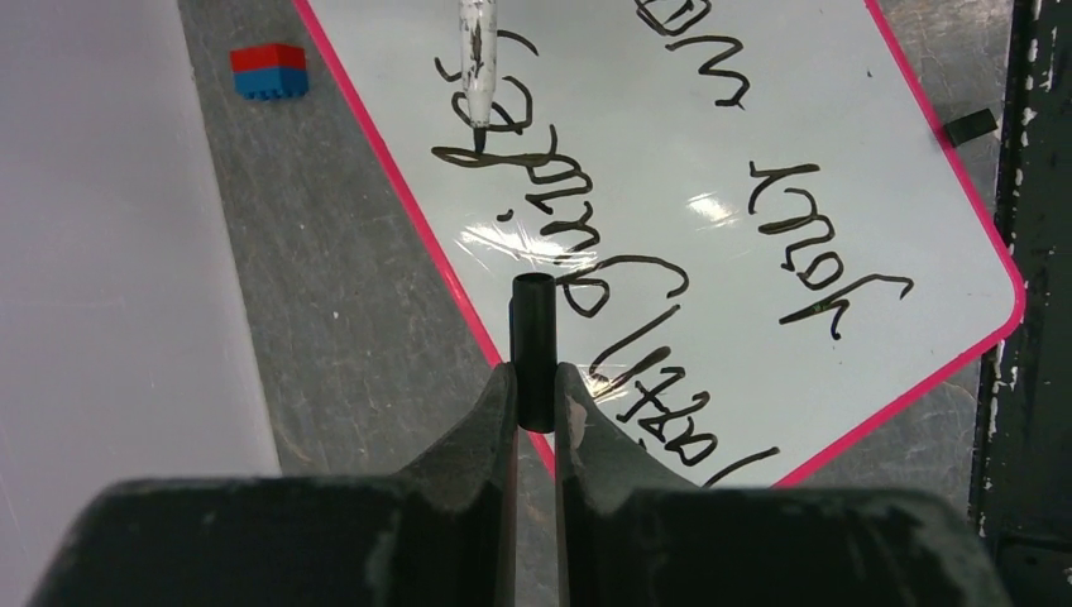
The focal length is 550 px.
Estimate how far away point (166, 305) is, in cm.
59.5
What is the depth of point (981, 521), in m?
0.36
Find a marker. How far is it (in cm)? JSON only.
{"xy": [474, 38], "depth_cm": 12.1}
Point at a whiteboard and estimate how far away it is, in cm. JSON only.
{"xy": [716, 173], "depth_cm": 27.3}
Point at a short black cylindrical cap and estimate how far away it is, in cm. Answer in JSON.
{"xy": [534, 331], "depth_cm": 13.4}
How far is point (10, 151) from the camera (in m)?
0.48
